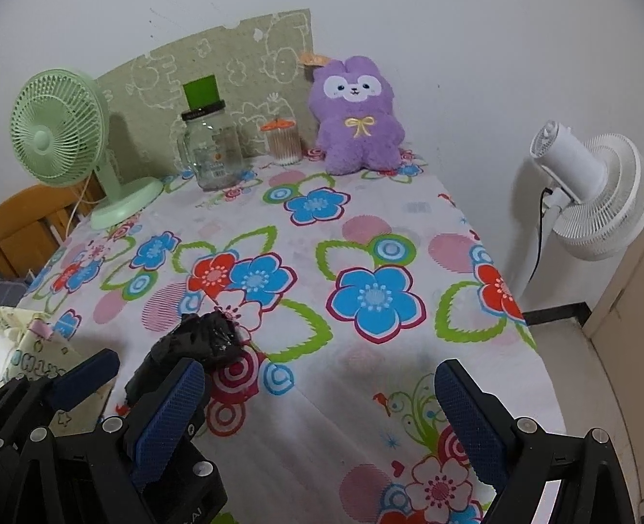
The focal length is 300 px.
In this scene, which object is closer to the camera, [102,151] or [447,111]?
[102,151]

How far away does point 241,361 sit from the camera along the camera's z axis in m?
0.213

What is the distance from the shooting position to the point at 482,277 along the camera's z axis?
0.249m

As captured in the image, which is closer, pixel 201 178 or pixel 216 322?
pixel 216 322

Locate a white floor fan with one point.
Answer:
(587, 190)

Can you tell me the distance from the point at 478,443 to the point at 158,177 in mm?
715

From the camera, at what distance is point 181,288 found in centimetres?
28.6

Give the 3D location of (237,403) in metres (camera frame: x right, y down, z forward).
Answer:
(-0.059, 0.098, 0.185)

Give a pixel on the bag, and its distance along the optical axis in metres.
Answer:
(200, 342), 0.196 metres

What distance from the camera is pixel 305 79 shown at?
0.480 metres

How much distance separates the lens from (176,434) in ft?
0.260

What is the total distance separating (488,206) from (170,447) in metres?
0.753

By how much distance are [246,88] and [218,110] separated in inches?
5.34

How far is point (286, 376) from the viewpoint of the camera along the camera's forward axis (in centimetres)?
19.9

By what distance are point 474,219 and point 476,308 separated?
0.526 metres

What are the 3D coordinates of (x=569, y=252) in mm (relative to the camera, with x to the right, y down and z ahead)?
(514, -29, 460)

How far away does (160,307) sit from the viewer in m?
0.268

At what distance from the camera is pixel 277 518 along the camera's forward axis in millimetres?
123

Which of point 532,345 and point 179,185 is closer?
point 532,345
